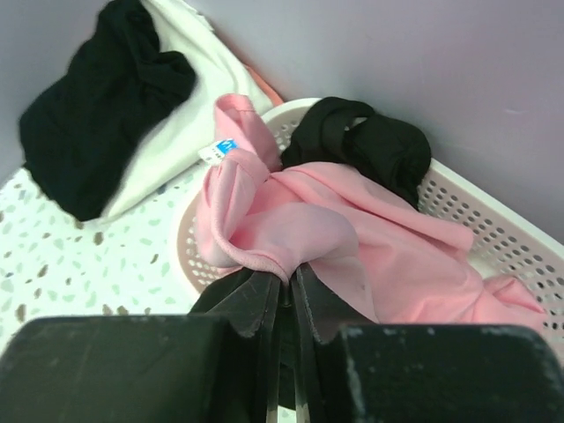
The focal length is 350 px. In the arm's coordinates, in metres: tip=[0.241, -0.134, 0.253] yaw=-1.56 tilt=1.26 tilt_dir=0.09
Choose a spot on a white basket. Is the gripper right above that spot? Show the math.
White basket: pixel (509, 246)
Where the gripper would land: (342, 313)
Error right in the picture ≈ 0.156 m
Error up in the picture ≈ 0.048 m
Picture right, in the arm's axes = (cos(yaw), sin(yaw)) = (cos(-1.56), sin(-1.56)) = (0.011, -1.000)
Picture up, in the arm's axes = (-sin(yaw), cos(yaw)) = (1.000, 0.011)
Move = error right * picture right + error up * picture up = 0.156 * (0.011, -1.000) + 0.048 * (1.000, 0.011) = (0.050, -0.155) m
Goal = tip + move = (0.241, -0.134) + (0.050, -0.155) = (0.291, -0.289) m
Length of the move = sqrt(0.050^2 + (-0.155)^2) = 0.163 m
Lined up (within 0.02 m)? 0.163 >= 0.02, so no
